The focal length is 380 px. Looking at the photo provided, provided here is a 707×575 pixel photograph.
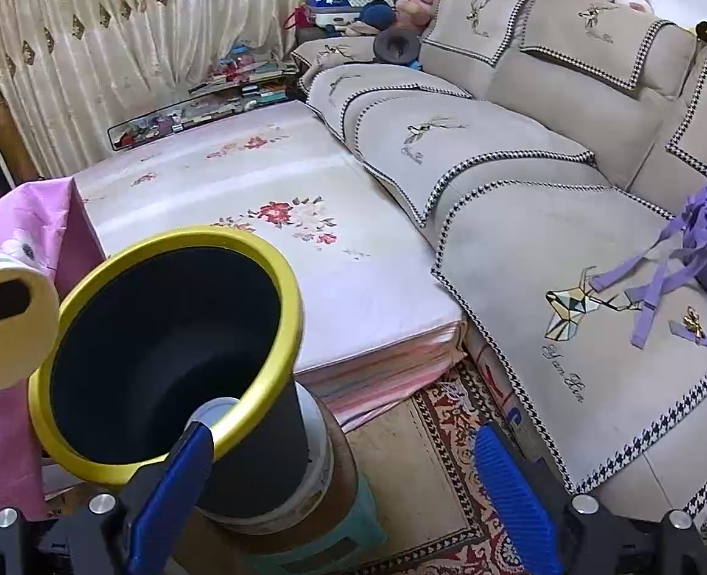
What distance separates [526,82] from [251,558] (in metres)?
1.53

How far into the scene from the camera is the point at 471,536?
63.7cm

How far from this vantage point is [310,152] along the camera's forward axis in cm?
153.3

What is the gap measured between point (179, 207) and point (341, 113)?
724mm

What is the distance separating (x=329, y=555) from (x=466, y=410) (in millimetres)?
491

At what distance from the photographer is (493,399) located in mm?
875

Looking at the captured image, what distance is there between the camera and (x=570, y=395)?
479mm

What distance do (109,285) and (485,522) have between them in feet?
2.66

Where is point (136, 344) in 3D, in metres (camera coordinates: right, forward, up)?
(-0.211, 0.317, -0.050)

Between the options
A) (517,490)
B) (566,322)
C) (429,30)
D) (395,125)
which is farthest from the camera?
(429,30)

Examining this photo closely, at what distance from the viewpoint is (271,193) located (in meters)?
1.30

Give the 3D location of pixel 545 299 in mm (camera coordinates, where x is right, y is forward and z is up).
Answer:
(314, 554, -12)

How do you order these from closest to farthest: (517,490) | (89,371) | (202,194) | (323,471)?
1. (517,490)
2. (89,371)
3. (323,471)
4. (202,194)

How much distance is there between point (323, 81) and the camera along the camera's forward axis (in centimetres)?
158.7

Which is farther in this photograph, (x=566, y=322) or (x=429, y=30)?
(x=429, y=30)

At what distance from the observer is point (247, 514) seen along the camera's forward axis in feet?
1.17

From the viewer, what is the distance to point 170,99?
228.2 centimetres

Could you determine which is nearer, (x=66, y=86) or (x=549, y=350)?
(x=549, y=350)

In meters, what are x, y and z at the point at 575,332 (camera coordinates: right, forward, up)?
(0.339, 0.495, -0.059)

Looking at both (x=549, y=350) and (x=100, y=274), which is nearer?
(x=100, y=274)

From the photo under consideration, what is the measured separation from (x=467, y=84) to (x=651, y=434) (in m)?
1.53

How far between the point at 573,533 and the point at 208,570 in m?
0.85

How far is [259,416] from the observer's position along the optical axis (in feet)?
0.62
